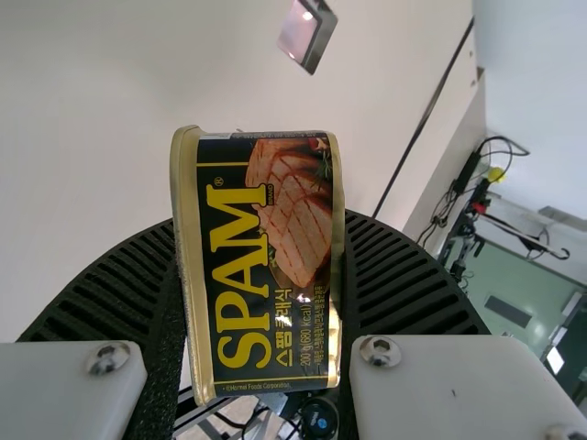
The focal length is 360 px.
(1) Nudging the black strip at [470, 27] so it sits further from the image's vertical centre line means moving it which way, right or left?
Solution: right
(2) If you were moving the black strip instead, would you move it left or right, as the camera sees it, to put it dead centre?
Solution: left
